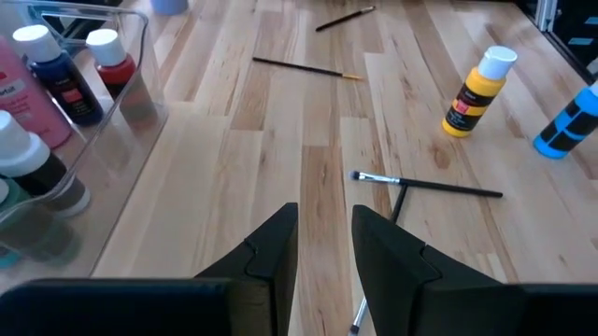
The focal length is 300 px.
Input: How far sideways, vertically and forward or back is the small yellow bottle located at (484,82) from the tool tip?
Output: 17.0 centimeters to the right, then 3.6 centimeters up, then 21.2 centimeters forward.
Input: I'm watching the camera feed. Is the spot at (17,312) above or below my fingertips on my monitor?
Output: Below.
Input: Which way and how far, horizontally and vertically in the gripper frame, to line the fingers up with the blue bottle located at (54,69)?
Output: 24.1 centimeters to the left, then 4.9 centimeters up.
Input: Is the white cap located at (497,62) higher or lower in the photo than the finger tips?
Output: Higher.
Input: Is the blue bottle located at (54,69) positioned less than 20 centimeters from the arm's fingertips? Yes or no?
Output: No.
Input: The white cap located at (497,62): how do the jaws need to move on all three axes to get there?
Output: 17.3 centimeters to the right, then 5.5 centimeters up, then 20.2 centimeters forward.
